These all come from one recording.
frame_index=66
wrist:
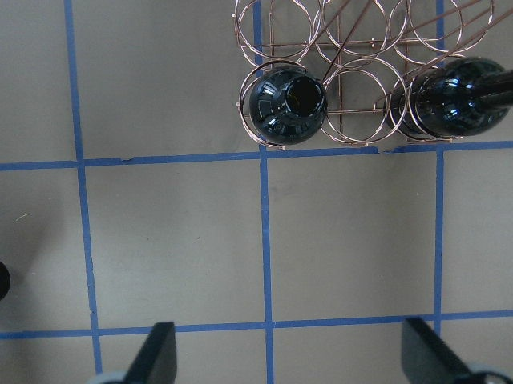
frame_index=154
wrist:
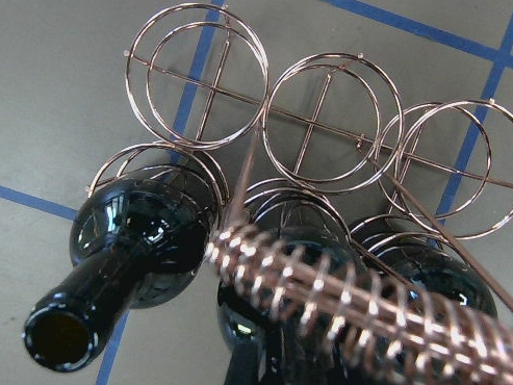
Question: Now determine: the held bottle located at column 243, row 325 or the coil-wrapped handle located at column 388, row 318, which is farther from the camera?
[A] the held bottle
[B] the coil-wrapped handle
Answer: A

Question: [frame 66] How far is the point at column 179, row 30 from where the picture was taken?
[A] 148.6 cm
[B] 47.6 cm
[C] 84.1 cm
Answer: B

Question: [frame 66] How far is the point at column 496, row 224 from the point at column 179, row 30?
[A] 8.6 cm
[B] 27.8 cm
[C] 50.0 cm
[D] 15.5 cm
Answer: C

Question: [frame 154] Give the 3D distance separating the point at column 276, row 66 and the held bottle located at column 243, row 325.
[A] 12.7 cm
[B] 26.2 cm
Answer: B

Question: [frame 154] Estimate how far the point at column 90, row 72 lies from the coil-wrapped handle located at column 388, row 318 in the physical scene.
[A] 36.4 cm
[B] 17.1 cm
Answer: A

